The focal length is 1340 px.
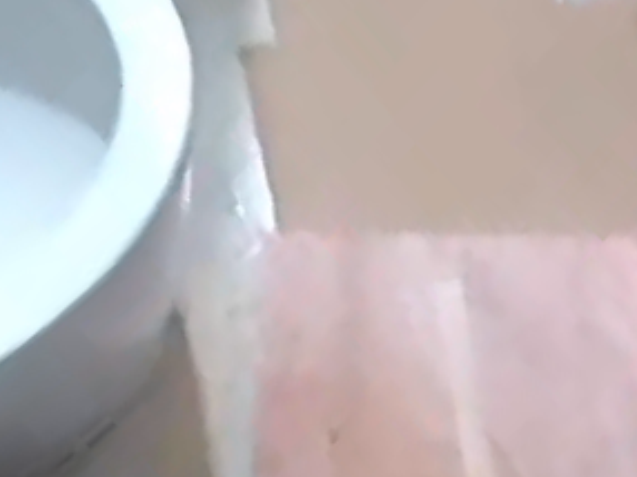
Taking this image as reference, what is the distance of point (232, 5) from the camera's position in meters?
1.185

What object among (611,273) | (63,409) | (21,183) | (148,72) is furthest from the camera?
(611,273)

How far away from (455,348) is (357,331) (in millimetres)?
78

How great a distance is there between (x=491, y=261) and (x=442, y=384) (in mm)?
115

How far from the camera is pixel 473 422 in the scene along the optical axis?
102.4cm

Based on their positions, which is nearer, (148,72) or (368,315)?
(148,72)

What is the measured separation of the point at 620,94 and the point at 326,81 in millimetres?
254

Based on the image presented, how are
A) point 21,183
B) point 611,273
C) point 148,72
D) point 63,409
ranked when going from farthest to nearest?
point 611,273
point 63,409
point 21,183
point 148,72

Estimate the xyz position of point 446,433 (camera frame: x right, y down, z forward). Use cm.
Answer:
(9.9, 15.0, 101.9)

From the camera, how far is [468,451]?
40.06 inches

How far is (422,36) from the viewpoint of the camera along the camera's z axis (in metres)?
1.178

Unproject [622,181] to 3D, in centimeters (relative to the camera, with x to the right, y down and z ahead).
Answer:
(25.7, -4.8, 112.3)

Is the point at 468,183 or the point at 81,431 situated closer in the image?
the point at 81,431

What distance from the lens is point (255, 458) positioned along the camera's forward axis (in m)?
1.018

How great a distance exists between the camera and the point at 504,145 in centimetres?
114.2

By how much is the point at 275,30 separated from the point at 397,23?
0.353ft

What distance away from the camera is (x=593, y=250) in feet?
3.611

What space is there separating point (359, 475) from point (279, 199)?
26.9 cm

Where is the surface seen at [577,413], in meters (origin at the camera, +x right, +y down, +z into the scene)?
(0.203, 0.137, 1.036)

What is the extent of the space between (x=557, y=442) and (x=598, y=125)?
28.3 centimetres

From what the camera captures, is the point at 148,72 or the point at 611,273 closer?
the point at 148,72

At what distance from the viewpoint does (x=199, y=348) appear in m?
1.058

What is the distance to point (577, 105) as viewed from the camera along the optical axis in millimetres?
1147
